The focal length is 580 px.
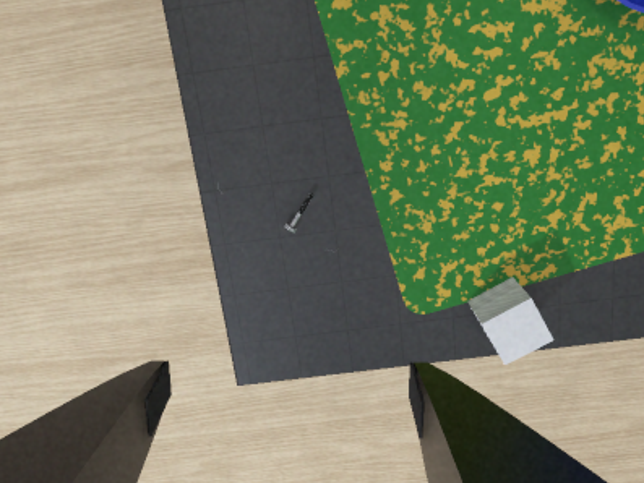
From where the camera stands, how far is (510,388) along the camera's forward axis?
1.31 meters

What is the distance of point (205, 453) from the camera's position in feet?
4.43

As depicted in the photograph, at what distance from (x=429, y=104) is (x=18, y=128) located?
96.3cm

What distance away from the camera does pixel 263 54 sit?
1.314 feet

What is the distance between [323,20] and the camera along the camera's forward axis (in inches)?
15.46

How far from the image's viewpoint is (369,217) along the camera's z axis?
1.445 ft

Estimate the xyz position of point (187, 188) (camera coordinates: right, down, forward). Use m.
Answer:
(-0.269, -0.106, 1.148)

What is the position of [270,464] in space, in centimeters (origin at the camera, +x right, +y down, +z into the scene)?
(-12.2, 52.3, 136.4)

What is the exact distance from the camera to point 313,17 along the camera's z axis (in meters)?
0.39

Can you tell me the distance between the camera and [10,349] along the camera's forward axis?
1255 mm

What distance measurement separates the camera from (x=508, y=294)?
43.9cm

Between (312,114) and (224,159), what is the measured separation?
73mm

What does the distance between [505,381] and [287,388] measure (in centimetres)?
48.9
